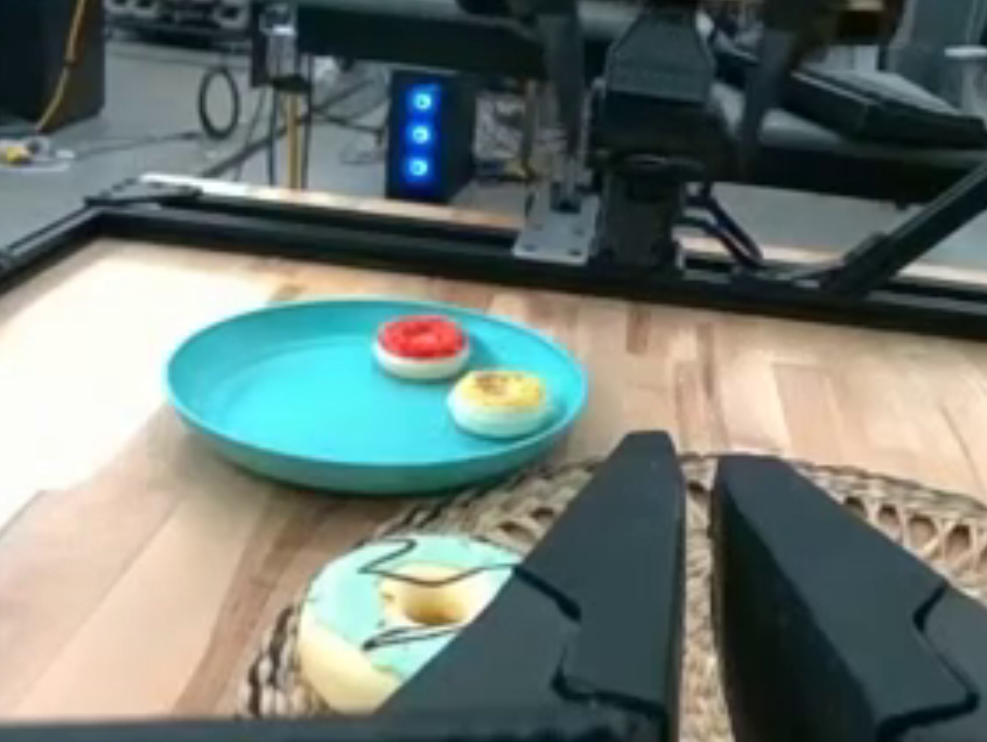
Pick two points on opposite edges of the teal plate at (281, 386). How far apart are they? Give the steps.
True span ≈ 15.7 cm
Edge pixels: (173, 397), (582, 397)
Apparent span = 582 - 173 = 409 px
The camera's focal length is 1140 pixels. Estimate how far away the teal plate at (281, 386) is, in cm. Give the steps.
Depth = focal length * true span / apparent span = 1140 * 15.7 / 409 = 43.8 cm
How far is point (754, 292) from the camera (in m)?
0.632
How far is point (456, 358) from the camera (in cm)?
47.7
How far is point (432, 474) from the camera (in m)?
0.383
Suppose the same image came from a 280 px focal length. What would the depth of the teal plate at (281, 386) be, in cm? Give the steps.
Depth = focal length * true span / apparent span = 280 * 15.7 / 409 = 10.7 cm
